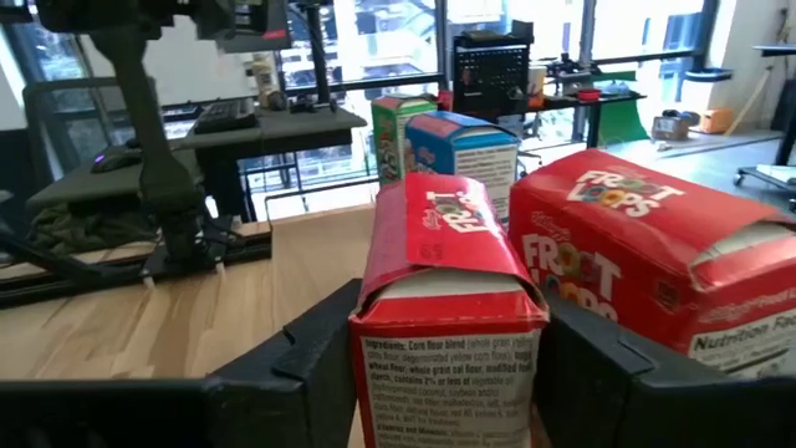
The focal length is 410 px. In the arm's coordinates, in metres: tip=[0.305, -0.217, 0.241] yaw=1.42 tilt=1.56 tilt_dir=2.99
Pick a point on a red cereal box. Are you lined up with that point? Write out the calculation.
Red cereal box: at (447, 299)
Going straight down, the gripper lands at: (445, 293)
Error right in the image ≈ -0.001 m
Error up in the image ≈ -0.025 m
Image right, in the arm's axes = (cos(yaw), sin(yaw)) = (cos(1.42), sin(1.42)) = (0.150, 0.989)
Image up, in the arm's axes = (-sin(yaw), cos(yaw)) = (-0.989, 0.150)
Move = error right × image right + error up × image up = -0.001 × (0.150, 0.989) + (-0.025) × (-0.989, 0.150) = (0.025, -0.005) m
New position = tip + move = (0.305, -0.217) + (0.025, -0.005) = (0.330, -0.222) m
Length of the move = √(0.025² + (-0.005)²) = 0.025 m
Lined up (within 0.02 m)? 0.025 ≥ 0.02, so no
